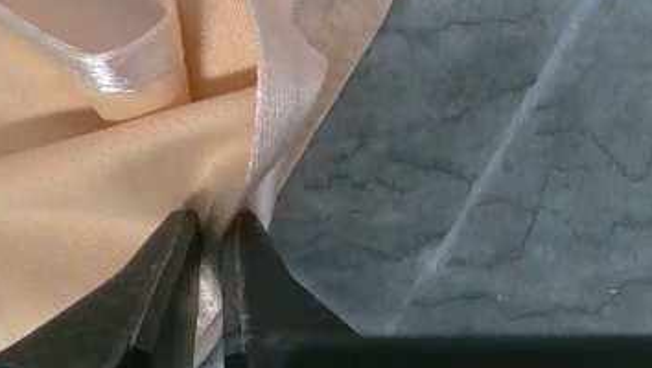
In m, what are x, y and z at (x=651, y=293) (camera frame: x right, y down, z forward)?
(0.052, 0.017, 0.136)

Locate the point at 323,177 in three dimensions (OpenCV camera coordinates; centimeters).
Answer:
(-0.1, -0.1, 14.8)

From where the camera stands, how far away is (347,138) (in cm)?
14.5

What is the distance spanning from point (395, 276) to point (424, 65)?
0.039 m

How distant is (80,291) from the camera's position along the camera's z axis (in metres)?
0.158

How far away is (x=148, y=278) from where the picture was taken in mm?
107

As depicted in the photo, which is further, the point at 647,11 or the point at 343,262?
the point at 343,262

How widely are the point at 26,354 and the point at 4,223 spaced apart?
82 millimetres

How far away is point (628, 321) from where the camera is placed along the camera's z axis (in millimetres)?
138

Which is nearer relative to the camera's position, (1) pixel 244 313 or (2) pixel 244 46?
(1) pixel 244 313

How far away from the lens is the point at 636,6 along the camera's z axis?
12.5 centimetres

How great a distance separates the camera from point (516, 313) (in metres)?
0.143

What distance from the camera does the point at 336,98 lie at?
14.3 cm

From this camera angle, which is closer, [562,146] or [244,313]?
[244,313]

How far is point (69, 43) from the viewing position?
0.144m

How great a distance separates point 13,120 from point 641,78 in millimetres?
115

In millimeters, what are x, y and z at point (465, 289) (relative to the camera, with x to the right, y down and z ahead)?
(24, 18, 145)

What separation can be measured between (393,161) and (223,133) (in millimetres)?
30

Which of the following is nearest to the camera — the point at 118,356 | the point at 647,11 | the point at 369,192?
the point at 118,356

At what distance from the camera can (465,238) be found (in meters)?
0.143

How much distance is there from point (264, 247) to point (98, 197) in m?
0.045

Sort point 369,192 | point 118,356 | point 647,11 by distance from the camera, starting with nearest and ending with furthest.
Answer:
point 118,356, point 647,11, point 369,192

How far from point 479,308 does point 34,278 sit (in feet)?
0.287
